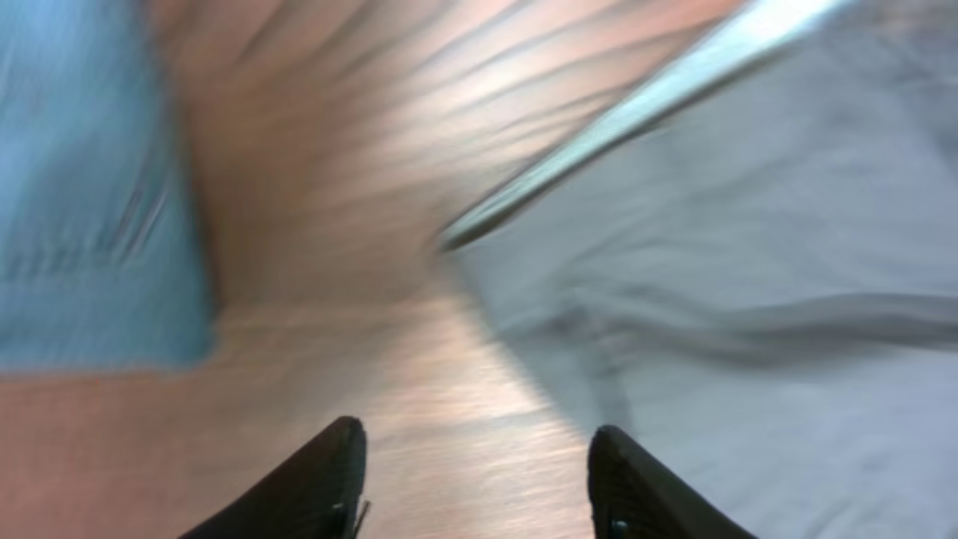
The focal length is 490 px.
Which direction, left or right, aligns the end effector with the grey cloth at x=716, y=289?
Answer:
right
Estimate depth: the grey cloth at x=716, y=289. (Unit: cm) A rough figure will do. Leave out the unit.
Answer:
23
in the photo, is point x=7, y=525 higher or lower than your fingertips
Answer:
lower
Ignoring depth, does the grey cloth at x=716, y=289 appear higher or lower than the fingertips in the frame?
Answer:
higher
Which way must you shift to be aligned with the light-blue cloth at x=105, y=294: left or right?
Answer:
left
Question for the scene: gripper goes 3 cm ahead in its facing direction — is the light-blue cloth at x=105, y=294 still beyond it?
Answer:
yep
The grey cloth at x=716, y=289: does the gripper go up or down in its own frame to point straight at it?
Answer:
down
